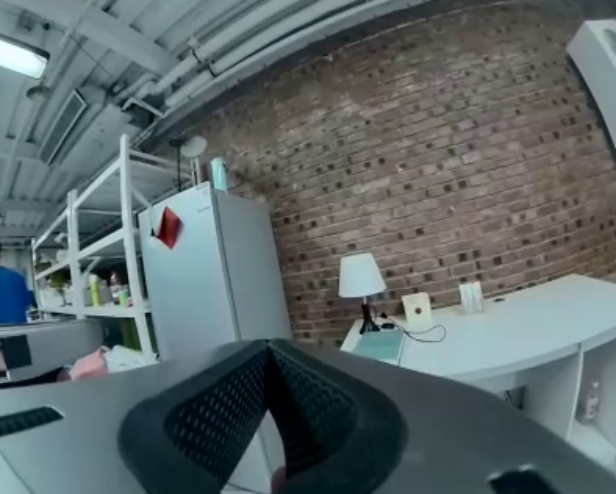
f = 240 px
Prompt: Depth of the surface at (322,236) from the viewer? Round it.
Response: 128cm

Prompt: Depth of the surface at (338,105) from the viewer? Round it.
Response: 119cm

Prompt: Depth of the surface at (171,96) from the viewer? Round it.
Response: 128cm

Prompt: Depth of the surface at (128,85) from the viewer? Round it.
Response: 122cm

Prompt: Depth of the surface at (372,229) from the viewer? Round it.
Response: 119cm

